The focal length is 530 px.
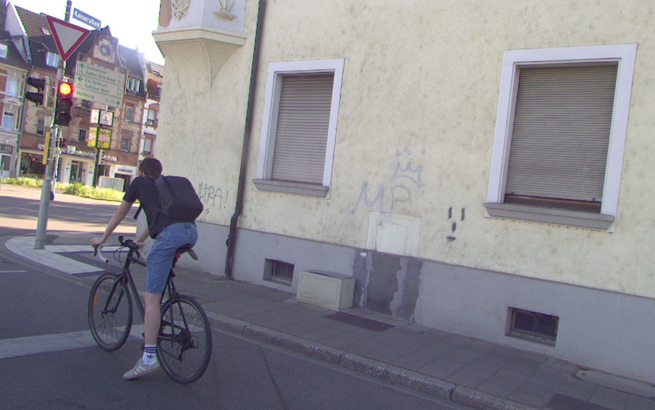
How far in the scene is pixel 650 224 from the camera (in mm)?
5664

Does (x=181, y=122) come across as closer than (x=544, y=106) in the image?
No

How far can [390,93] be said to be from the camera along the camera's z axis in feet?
25.1

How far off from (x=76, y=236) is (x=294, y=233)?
727 cm

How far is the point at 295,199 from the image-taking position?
8558 millimetres

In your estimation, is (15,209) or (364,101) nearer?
(364,101)

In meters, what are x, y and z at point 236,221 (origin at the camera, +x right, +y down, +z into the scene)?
(-1.51, 0.26, 9.04)

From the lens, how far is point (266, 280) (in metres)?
8.78

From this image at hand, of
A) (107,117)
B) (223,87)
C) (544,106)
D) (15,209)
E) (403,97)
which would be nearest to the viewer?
(544,106)

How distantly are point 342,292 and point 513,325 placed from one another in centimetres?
232

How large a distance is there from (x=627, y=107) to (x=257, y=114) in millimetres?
5676

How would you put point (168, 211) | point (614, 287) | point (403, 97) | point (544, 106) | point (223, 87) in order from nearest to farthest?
point (168, 211)
point (614, 287)
point (544, 106)
point (403, 97)
point (223, 87)

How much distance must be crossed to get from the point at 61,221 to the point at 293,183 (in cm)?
1188

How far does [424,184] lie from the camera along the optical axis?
7275 mm

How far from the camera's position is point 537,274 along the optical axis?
633cm

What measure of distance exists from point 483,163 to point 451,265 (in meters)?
1.36

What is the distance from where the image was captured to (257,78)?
917 centimetres

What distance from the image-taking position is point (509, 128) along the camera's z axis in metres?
6.64

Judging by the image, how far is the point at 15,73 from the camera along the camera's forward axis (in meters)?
55.9

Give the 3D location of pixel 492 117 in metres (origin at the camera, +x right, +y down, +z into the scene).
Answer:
(2.15, -1.09, 6.76)

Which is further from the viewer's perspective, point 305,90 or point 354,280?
point 305,90

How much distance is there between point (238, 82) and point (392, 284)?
452 centimetres

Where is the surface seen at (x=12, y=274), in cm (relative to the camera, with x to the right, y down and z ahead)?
(-462, 98, 806)
